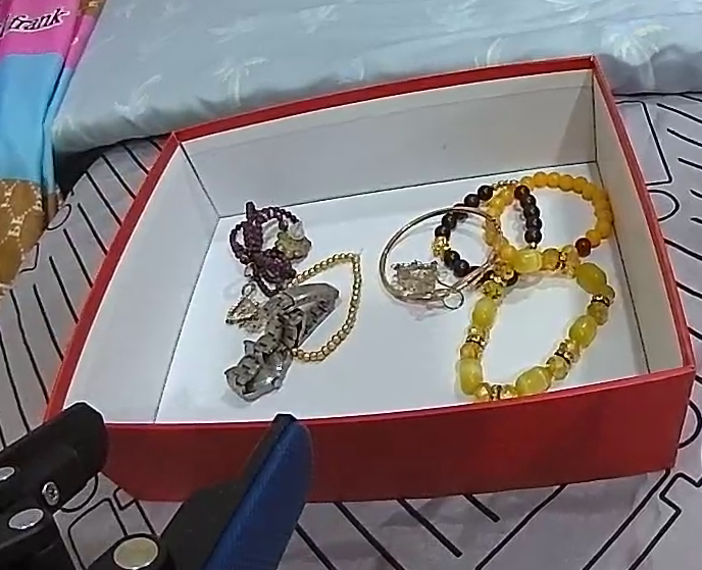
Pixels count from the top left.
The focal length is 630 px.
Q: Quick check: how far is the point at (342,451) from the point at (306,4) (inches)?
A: Approx. 15.5 inches
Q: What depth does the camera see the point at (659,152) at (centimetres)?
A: Approx. 30.5 centimetres
